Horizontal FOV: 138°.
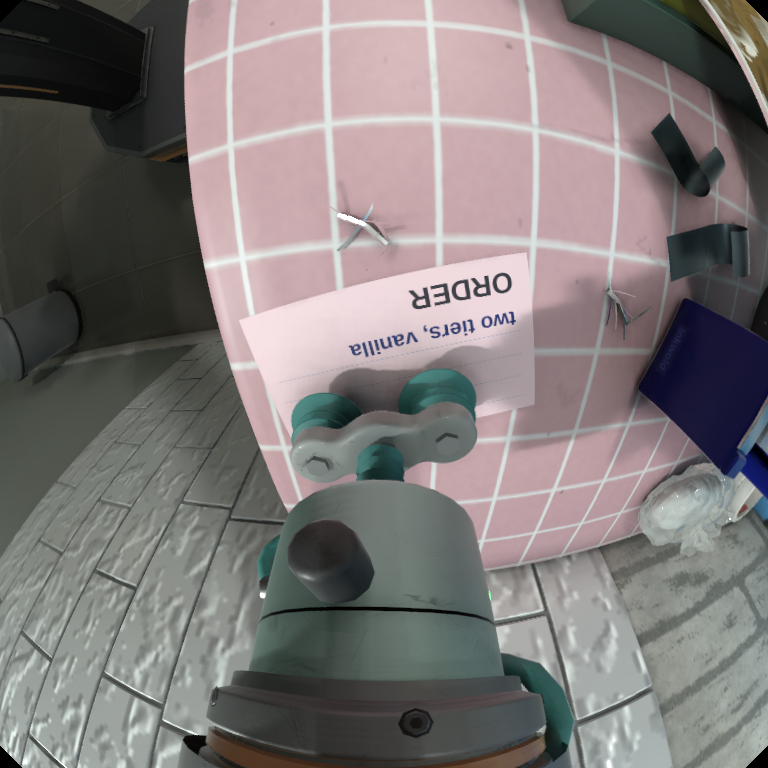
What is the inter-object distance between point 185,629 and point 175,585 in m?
0.050

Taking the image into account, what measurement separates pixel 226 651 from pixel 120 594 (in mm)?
141

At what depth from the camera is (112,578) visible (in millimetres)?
206

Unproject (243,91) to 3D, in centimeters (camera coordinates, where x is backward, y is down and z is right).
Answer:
(-8.1, -11.9, -5.7)

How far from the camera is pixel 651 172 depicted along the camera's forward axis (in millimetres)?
89

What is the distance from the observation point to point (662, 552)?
8.06 inches

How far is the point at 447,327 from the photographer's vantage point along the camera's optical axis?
13.1 centimetres

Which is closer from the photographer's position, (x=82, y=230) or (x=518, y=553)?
(x=518, y=553)

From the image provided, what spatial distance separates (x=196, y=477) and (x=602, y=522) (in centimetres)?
45.5

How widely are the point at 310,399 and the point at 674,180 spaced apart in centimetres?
21.2

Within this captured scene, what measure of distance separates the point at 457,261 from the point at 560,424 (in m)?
0.106

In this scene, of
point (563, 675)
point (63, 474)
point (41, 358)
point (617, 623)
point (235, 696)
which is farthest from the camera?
point (41, 358)

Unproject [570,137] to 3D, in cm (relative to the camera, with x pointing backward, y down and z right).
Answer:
(-8.8, -10.3, 7.8)

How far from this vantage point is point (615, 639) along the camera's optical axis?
0.148 metres

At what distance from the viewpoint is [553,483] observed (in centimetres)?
18.0

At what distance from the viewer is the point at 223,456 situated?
0.391m

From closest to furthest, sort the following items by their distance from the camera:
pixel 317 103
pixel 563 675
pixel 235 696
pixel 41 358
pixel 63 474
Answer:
1. pixel 235 696
2. pixel 317 103
3. pixel 563 675
4. pixel 63 474
5. pixel 41 358

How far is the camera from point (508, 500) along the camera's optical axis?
0.186 meters

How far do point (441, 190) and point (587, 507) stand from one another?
0.767ft

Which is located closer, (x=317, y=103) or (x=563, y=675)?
(x=317, y=103)

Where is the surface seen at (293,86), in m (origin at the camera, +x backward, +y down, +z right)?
(-0.082, -0.116, -0.035)

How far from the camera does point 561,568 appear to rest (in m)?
0.223

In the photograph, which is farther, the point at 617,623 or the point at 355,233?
the point at 617,623
